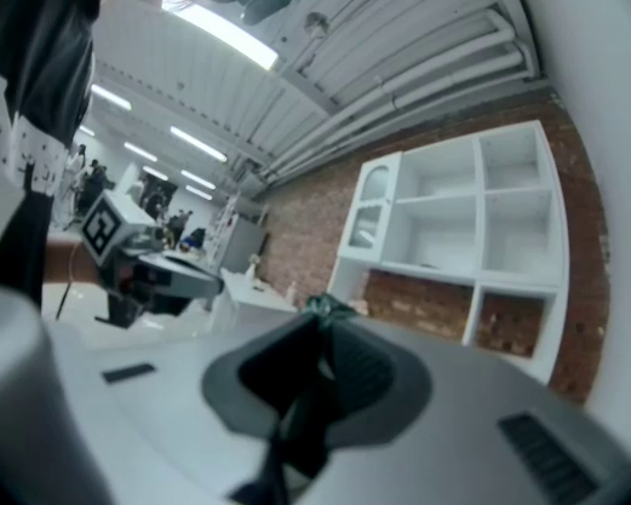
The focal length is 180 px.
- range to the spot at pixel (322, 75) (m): 1.32
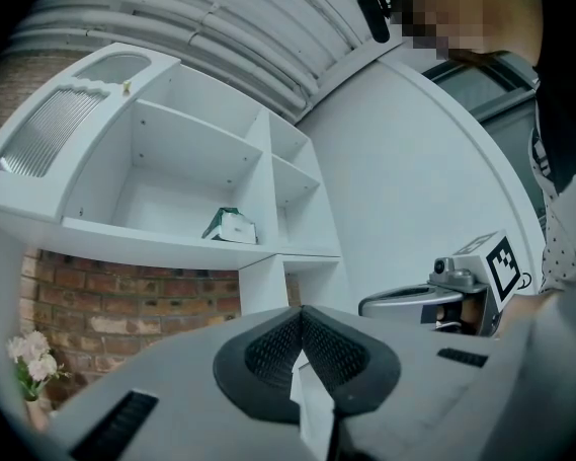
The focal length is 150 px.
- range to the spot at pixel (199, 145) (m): 0.38
